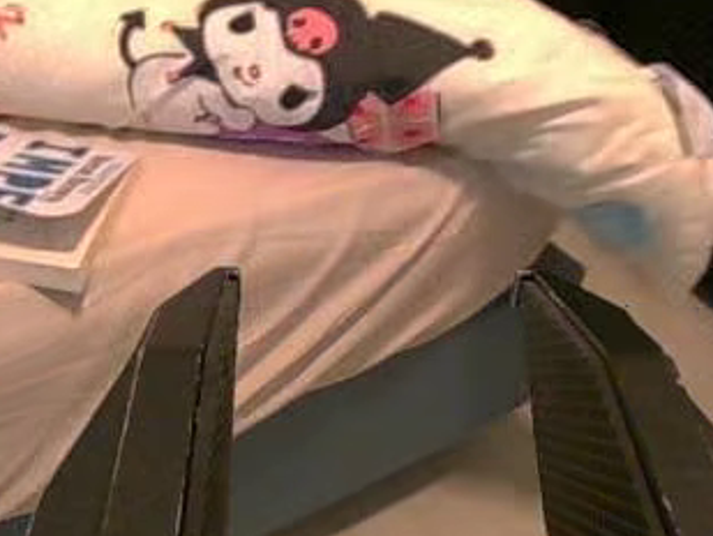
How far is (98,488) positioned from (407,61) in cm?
60.7

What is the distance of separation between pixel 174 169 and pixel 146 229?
70mm

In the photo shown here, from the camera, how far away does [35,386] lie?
1.847 feet

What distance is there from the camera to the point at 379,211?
685mm

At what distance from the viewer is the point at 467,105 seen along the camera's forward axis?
0.66 metres

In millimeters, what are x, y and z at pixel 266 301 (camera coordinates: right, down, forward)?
(-62, 22, 648)

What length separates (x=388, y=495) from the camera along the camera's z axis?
1052 millimetres

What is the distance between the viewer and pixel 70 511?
0.07m

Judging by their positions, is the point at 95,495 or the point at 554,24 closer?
the point at 95,495

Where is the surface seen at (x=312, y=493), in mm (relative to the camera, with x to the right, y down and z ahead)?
(-41, 207, 887)

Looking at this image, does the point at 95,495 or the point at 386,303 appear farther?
the point at 386,303

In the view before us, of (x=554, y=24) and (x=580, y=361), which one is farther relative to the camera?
(x=554, y=24)

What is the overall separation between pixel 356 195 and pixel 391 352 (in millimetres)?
165

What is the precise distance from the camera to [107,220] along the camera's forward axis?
58.6 centimetres

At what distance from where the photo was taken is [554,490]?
3.77 inches

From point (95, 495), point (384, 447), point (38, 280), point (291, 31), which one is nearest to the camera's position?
point (95, 495)

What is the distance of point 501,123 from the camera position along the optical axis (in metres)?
0.67

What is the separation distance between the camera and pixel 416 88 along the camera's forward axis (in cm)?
65.7

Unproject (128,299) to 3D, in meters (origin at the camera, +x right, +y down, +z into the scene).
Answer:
(-0.142, 0.019, 0.578)

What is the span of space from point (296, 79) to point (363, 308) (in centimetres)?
18.1

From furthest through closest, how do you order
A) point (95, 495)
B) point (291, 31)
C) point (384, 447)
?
point (384, 447)
point (291, 31)
point (95, 495)

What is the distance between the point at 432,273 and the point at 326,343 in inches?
4.16

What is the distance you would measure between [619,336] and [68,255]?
488 millimetres
